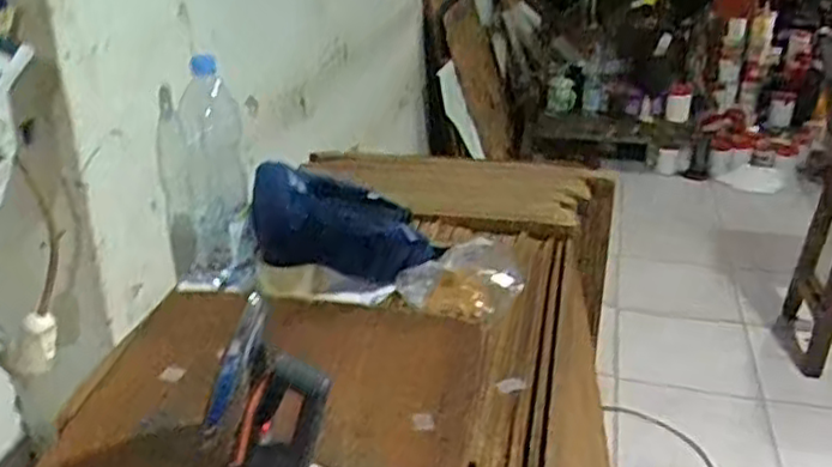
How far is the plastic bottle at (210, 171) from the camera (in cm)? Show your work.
Edge pixels: (213, 55), (216, 288)
Real span ≈ 33.4 cm
Span in pixels = √((216 − 213)² + (288 − 55)²) = 233 px
Focal length ≈ 810 px
Distance from the camera = focal length × real span / span in pixels = 810 × 33.4 / 233 = 116.1 cm
